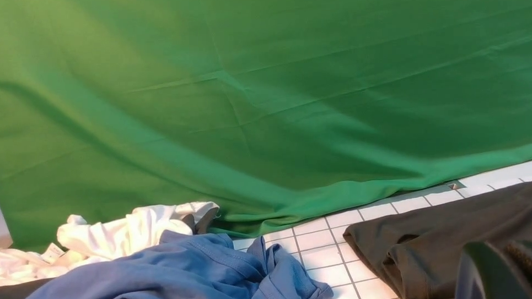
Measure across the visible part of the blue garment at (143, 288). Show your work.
Actual size ≈ 27.7 cm
Opposite edges: (39, 288), (331, 288)
Size in the image = 331 − 39 = 292 px
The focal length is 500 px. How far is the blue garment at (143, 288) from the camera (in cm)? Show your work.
Depth = focal length × actual size / size in the image = 500 × 27.7 / 292 = 47.4 cm
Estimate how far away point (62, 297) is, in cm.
44.1
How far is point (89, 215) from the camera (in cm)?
67.6
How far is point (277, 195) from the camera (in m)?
0.699
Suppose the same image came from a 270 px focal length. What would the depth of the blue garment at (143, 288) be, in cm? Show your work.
Depth = focal length × actual size / size in the image = 270 × 27.7 / 292 = 25.6 cm
